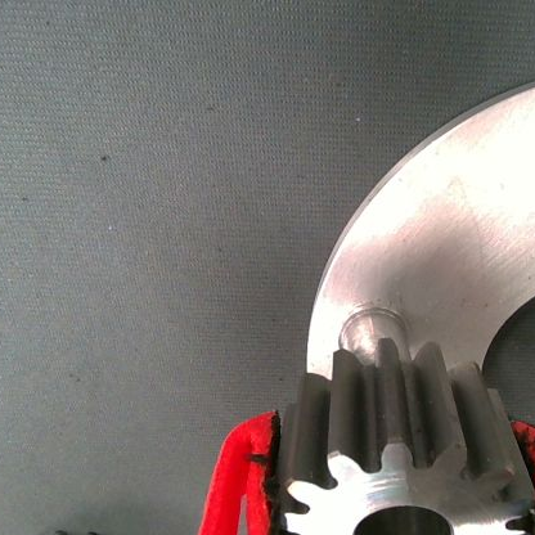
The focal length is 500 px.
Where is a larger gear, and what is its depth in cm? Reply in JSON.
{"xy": [405, 481], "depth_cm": 7.3}
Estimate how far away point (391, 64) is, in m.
0.100
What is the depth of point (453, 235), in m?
0.111
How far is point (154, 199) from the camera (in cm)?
11.0
